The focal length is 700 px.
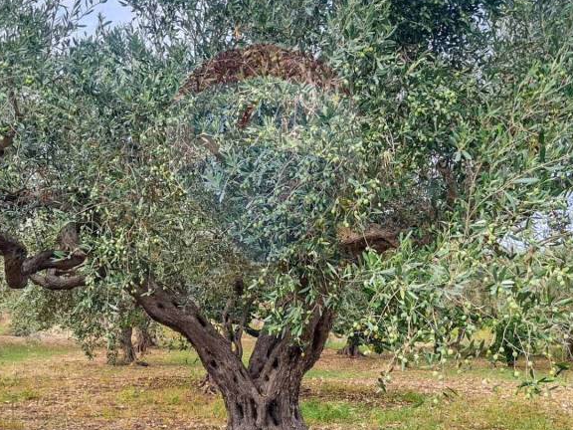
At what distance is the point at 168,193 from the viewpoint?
32.3 feet

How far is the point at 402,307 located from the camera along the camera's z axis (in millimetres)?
8578

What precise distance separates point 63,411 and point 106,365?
689 inches

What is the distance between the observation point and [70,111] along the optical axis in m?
10.00

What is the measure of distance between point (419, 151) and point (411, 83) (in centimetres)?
117

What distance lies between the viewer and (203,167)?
35.1 ft

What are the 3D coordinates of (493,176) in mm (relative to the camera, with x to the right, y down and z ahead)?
(2682, -497, 9160)

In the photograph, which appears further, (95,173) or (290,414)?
(290,414)

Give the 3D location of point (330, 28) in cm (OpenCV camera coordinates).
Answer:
(62, -262, 981)

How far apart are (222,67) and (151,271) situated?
11.7 ft

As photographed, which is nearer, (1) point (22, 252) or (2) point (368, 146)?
(2) point (368, 146)

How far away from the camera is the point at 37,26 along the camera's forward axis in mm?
11433

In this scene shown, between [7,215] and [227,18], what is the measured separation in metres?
4.98

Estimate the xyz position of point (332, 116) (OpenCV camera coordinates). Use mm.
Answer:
(584, -1247, 8899)

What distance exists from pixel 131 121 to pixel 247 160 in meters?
1.92

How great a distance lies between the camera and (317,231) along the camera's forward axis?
9.71 meters

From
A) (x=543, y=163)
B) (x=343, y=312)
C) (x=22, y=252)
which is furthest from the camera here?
(x=343, y=312)

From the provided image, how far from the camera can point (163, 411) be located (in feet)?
76.9

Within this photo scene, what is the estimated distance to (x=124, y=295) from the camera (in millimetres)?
15052

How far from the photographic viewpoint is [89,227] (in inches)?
437

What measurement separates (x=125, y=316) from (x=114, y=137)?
8251 mm

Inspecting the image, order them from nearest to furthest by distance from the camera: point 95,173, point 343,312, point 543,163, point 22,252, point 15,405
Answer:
point 543,163, point 95,173, point 22,252, point 343,312, point 15,405

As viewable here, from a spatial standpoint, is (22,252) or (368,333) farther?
(22,252)
